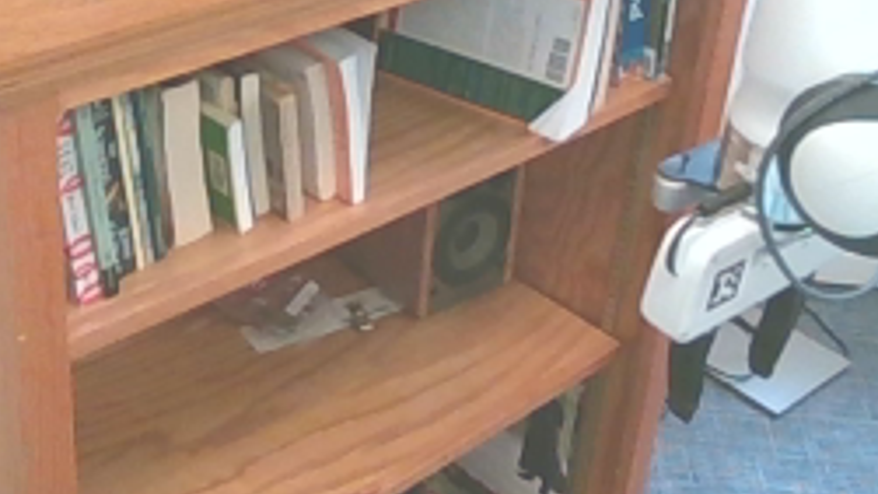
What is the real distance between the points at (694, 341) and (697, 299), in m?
0.060
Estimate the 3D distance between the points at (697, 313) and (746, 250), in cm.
5.2
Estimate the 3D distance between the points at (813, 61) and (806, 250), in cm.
17.5
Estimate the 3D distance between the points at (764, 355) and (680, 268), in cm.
19.2
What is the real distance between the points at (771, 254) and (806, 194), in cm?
17.5
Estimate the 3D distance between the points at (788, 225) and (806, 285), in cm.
11.1
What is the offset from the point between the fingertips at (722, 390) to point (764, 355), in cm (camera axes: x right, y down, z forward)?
3.4, -2.3, 1.2
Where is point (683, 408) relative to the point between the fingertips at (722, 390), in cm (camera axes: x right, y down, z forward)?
-3.7, 0.5, -3.5
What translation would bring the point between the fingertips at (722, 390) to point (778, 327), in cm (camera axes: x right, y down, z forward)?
3.8, -4.5, -0.6
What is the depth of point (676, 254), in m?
0.860
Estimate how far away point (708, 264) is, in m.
0.860
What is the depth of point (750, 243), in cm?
88.2
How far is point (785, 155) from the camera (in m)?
0.753
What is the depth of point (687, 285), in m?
0.862
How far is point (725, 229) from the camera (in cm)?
86.6
